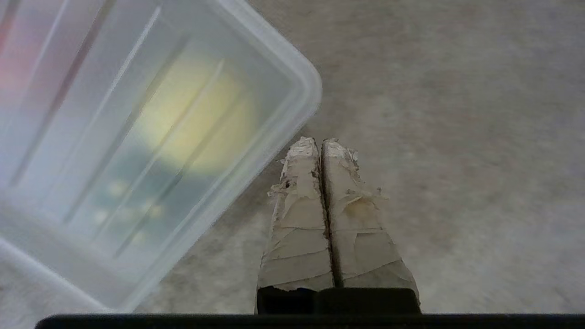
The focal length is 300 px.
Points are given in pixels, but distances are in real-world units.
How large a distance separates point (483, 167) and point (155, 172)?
26.5cm

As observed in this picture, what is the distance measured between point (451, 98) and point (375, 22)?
8.1 centimetres

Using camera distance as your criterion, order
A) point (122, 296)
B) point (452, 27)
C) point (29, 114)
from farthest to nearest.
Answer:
point (122, 296) → point (29, 114) → point (452, 27)

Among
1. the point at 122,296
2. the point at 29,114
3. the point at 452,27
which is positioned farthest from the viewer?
the point at 122,296

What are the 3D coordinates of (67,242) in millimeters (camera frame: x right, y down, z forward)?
(-210, 70, 272)

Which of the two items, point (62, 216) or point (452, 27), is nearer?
point (452, 27)

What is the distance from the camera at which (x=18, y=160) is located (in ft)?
0.823

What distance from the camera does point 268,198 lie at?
245 millimetres

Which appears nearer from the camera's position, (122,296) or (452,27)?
(452,27)

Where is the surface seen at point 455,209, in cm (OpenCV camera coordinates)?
(13.6, 3.6, 24.8)

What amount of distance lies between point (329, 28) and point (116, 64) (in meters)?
0.161

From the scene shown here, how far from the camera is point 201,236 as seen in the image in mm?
259

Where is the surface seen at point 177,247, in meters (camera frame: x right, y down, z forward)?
(-0.105, 0.072, 0.265)

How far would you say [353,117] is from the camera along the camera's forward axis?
0.751 ft

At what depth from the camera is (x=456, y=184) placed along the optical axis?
0.795 feet

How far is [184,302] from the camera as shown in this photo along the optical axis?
0.277 metres

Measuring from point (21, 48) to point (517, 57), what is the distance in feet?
1.211

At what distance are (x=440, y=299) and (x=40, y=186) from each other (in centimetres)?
37.2

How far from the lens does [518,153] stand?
0.769 ft

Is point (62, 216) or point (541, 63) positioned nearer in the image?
point (541, 63)

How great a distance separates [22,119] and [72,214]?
89mm

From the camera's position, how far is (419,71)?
220mm

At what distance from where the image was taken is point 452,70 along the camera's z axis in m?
0.219
